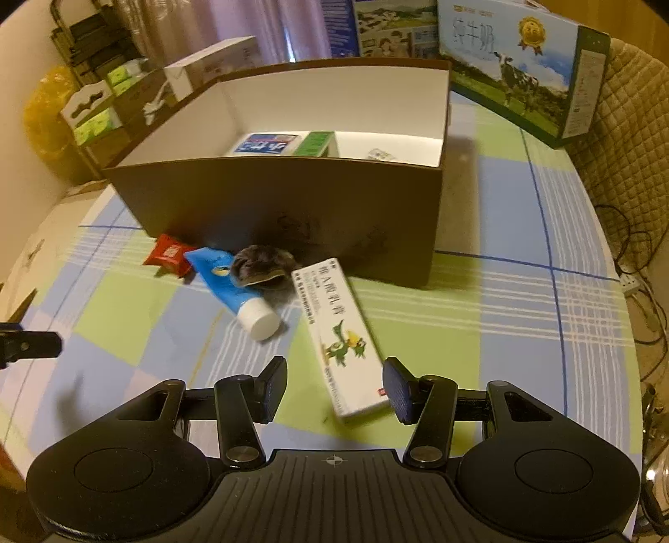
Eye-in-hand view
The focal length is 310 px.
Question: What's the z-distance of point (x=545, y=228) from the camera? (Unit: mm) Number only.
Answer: 271

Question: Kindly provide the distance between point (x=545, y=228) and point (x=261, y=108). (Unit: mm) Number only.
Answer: 419

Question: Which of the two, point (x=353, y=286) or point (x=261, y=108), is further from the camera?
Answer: point (x=261, y=108)

